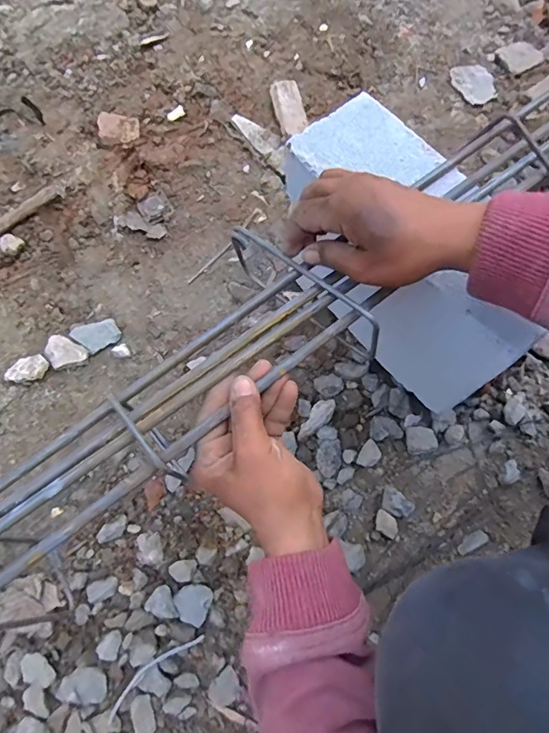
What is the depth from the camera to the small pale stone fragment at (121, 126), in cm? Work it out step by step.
Edge pixels: (97, 128), (140, 128)
Physical span parallel to the image plane ≈ 5.7 cm
Apparent span = 140 - 97 = 43 px
Focal length ≈ 470 px
Depth = focal length · physical span / apparent span = 470 · 5.7 / 43 = 62.3 cm
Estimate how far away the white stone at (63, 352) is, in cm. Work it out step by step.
Edge pixels: (43, 353), (88, 353)
Physical span parallel to the image plane ≈ 5.3 cm
Apparent span = 88 - 43 = 45 px
Depth = focal length · physical span / apparent span = 470 · 5.3 / 45 = 55.4 cm
